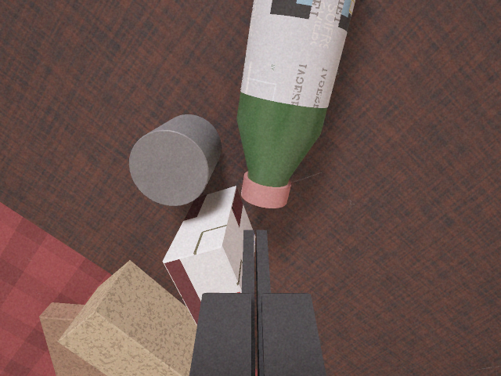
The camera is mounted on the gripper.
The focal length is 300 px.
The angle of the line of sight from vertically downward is 23°.
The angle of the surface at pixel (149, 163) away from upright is 90°.
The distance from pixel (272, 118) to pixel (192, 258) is 0.08 meters.
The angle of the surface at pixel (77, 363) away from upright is 90°.
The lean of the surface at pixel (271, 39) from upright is 59°.
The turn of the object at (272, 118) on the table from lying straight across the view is 81°.
